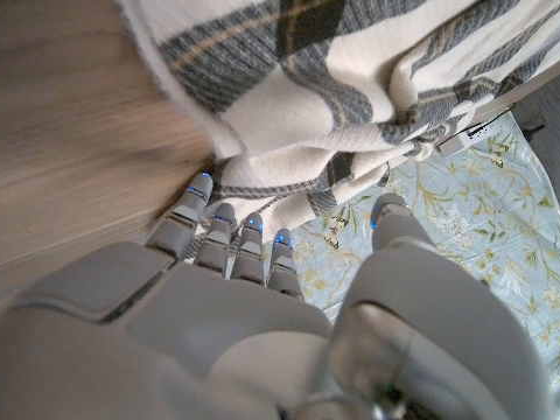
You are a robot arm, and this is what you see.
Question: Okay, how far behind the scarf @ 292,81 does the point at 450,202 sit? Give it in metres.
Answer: That's about 0.656 metres.

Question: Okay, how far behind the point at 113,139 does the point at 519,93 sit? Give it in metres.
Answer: That's about 0.513 metres.

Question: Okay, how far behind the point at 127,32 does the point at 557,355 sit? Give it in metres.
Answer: That's about 0.638 metres.

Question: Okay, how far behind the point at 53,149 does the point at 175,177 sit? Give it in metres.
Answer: That's about 0.093 metres.

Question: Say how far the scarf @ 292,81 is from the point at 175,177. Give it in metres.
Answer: Roughly 0.135 metres in a straight line.

